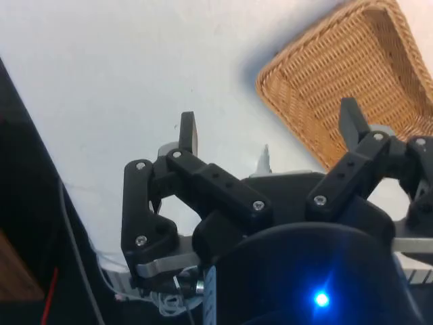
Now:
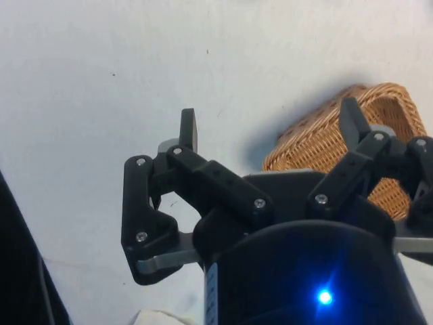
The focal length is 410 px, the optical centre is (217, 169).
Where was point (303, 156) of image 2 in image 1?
[298, 74]
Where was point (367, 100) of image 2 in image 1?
[356, 10]
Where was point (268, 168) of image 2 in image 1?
[262, 84]
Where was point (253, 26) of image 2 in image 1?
out of view
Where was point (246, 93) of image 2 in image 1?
[241, 9]
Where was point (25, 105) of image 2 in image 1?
[33, 23]
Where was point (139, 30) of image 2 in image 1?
out of view
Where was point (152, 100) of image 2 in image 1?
[150, 17]
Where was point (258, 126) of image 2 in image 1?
[254, 44]
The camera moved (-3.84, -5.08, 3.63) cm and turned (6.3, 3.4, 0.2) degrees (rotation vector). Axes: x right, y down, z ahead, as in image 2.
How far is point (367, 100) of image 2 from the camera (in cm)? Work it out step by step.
Match in image 1: (356, 10)
Lens distortion: small
Without the rotation = (356, 10) rotated by (-6.3, -3.4, -0.2) degrees = (325, 62)
Parallax in x = 325 − 367 = -42 px
Pixels from centre = 325 − 217 = 108 px
Depth = (focal length × move right − pixels from centre × move ahead) / parallax = (410 × (-3.84) − 108 × 3.63) / (-42) = (-1574.4 − 392.04) / (-42) = -1966.44 / (-42) = 46.8 cm
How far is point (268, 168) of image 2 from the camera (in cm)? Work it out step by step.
Match in image 1: (262, 84)
Lens distortion: small
Without the rotation = (262, 84) rotated by (-6.3, -3.4, -0.2) degrees = (237, 130)
Parallax in y = 130 − 168 = -38 px
Pixels from centre = 130 − 169 = -39 px
Depth = (focal length × move down − pixels from centre × move ahead) / parallax = (410 × (-5.08) − (-39) × 3.63) / (-38) = (-2082.8 − (-141.57)) / (-38) = -1941.23 / (-38) = 51.1 cm
